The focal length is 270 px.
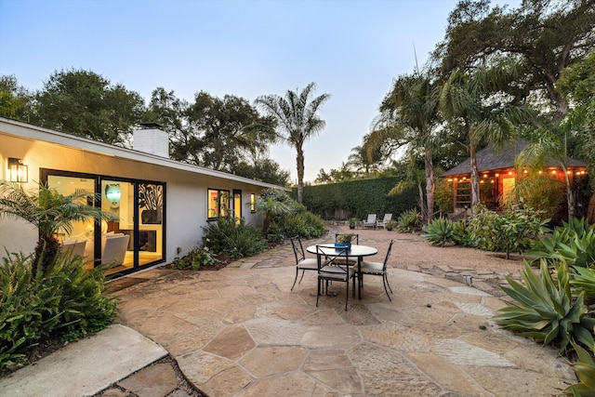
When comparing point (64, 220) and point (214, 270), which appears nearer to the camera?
point (64, 220)

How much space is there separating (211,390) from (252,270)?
160 inches

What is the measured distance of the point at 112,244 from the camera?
5633mm

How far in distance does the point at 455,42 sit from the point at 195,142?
59.4ft

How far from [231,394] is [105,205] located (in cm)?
519

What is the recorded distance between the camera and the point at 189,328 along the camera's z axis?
10.7ft

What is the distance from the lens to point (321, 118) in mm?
14977

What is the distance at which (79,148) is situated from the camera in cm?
378

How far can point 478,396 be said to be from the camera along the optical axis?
2.05 m

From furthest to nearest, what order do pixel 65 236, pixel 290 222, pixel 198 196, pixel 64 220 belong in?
pixel 290 222 > pixel 198 196 > pixel 65 236 > pixel 64 220

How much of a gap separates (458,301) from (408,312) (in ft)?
3.35

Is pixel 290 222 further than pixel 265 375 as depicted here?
Yes

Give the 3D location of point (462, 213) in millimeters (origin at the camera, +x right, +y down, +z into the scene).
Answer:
(8021, 723, 13156)

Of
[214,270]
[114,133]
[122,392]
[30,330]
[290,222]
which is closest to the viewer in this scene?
[122,392]

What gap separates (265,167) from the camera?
22828 mm

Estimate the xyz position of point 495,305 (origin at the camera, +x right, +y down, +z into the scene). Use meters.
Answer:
(2.89, 1.56, 3.95)

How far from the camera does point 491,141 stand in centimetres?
884

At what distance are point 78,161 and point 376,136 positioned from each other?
10.4 metres

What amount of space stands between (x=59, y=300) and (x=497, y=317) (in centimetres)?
517

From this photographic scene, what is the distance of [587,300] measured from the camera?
3.36 m

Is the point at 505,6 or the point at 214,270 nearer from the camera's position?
the point at 214,270

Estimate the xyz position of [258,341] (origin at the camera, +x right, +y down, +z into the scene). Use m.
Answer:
(-0.42, 1.55, 2.93)

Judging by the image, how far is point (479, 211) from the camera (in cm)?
816
